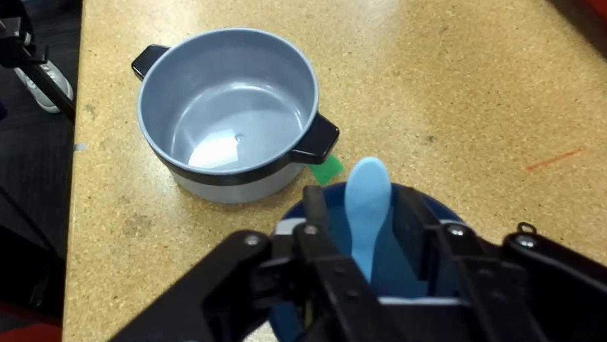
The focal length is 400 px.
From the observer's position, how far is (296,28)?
381 mm

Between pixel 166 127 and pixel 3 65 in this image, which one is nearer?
pixel 166 127

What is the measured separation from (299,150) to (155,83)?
120mm

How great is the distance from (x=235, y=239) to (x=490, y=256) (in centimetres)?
7.1

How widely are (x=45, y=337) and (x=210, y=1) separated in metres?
0.856

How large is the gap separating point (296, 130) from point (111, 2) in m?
0.248

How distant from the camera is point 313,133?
0.835 feet

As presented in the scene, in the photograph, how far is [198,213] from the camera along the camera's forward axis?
290 mm

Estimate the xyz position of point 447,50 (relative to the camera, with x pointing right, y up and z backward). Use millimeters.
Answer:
(132, 110, -368)

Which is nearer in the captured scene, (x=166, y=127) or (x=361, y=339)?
(x=361, y=339)

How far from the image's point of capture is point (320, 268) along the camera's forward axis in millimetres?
99

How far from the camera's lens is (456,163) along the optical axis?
31.2 cm

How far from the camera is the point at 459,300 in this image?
9.7cm

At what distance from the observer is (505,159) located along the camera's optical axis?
12.36 inches

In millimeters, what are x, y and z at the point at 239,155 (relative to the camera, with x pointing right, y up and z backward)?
(-50, 12, -310)

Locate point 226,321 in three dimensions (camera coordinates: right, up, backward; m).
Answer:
(-0.019, -0.037, -0.100)

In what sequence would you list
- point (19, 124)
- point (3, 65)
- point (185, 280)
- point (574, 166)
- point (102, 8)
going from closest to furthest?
1. point (185, 280)
2. point (574, 166)
3. point (3, 65)
4. point (102, 8)
5. point (19, 124)

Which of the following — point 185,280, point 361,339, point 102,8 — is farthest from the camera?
point 102,8

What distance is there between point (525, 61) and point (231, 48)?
0.850 feet

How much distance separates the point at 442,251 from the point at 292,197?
0.606 feet

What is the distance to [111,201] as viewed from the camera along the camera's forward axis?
293 mm

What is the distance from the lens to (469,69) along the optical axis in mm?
356
